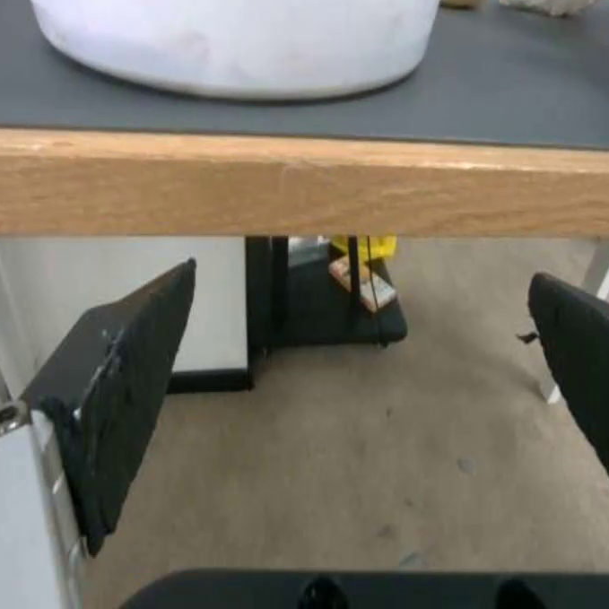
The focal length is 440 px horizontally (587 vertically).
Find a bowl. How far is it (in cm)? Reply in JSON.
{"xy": [238, 17], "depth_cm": 14.1}
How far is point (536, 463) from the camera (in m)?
1.00
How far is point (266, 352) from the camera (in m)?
1.17
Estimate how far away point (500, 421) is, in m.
1.08
